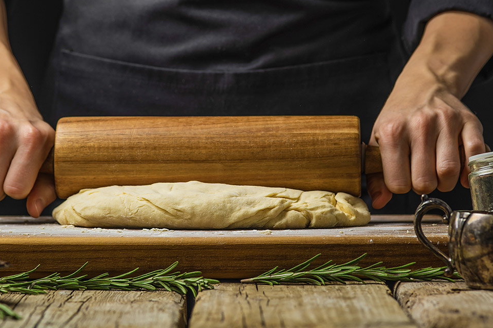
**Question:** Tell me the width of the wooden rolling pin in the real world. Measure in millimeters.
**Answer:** 61

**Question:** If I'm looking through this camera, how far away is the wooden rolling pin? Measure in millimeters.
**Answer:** 911

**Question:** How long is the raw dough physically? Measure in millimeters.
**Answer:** 285

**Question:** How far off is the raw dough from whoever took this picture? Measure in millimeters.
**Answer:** 866

